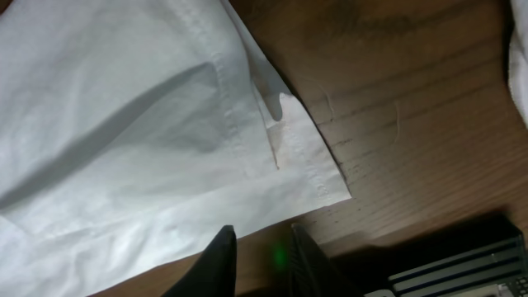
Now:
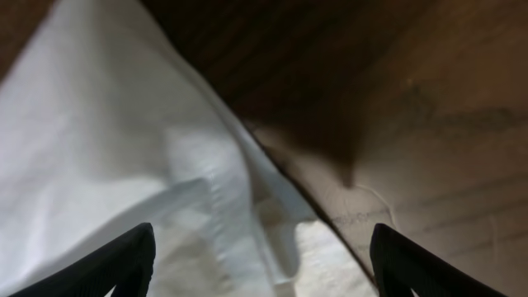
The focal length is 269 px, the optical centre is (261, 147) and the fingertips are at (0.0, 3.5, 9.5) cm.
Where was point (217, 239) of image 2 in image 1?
[224, 102]
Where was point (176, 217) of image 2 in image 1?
[190, 91]
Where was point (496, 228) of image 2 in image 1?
[398, 109]
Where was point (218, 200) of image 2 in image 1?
[222, 76]
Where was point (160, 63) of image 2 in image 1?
out of view
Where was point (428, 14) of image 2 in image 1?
out of view
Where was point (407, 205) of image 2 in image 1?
[339, 94]
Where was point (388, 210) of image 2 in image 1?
[327, 98]
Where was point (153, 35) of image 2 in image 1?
out of view
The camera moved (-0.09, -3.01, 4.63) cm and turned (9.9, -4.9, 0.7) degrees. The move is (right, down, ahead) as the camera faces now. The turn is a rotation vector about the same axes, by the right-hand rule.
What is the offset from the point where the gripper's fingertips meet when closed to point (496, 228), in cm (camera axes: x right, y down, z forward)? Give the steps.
Same point in image 1: (398, 109)
Lens distortion: small
Without the rotation = (398, 109) rotated by (-9.9, 4.9, -0.7) degrees = (427, 153)
Disparity in y = 153 - 228 = -75 px
Pixels from centre = 153 - 147 = 6 px
Depth = (focal length * move down - pixels from centre * move ahead) / disparity = (269 * (-3.01) - 6 * 4.63) / (-75) = (-809.69 - 27.78) / (-75) = -837.47 / (-75) = 11.2 cm
Right of the camera = (x - centre x) * depth / focal length = (496 - 261) * 11.2 / 269 = 9.8 cm
Down from the camera = (y - centre y) * depth / focal length = (228 - 147) * 11.2 / 269 = 3.4 cm
Offset = (right, down, depth) - fingertips = (9.8, 3.4, 11.2) - (0.0, 3.5, 9.5) = (9.8, -0.1, 1.7) cm
Would the fingertips close on that exact spot? no
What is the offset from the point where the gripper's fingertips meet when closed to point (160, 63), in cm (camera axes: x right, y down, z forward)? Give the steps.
Same point in image 1: out of view, so can't triangulate
Depth by eye ~ 9.8 cm
Right of the camera = (x - centre x) * depth / focal length = (160 - 261) * 9.8 / 269 = -3.7 cm
Down from the camera = (y - centre y) * depth / focal length = (63 - 147) * 9.8 / 269 = -3.1 cm
Offset = (right, down, depth) - fingertips = (-3.7, -3.1, 9.8) - (0.0, 3.5, 9.5) = (-3.7, -6.6, 0.3) cm
Would the fingertips close on that exact spot? no
